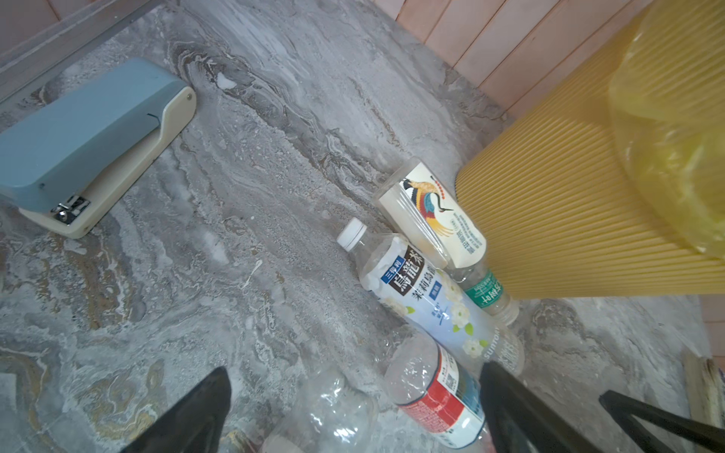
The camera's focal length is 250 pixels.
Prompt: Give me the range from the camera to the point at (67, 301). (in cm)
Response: 18.7 centimetres or so.

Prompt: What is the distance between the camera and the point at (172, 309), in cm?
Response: 20.9 centimetres from the camera.

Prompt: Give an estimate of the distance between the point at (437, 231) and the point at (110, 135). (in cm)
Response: Best guess: 28.2 centimetres.

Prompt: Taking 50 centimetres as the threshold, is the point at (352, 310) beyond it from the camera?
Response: no

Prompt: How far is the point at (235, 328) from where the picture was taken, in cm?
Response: Roughly 22.2 centimetres from the viewpoint.

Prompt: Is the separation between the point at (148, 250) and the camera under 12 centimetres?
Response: no

